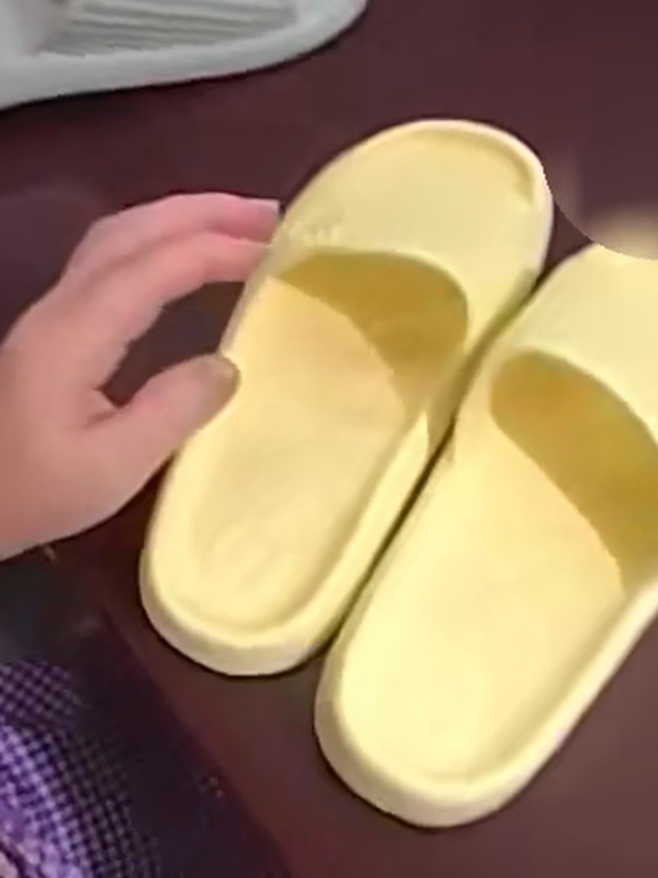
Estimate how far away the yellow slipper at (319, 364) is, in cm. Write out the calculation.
Edge pixels: (483, 124), (179, 650)
Actual span across the view ≈ 23.6 cm
Apparent span = √((483 − 179)² + (650 − 124)²) = 608 px
Focal length ≈ 1130 px
Depth = focal length × actual span / apparent span = 1130 × 23.6 / 608 = 43.9 cm
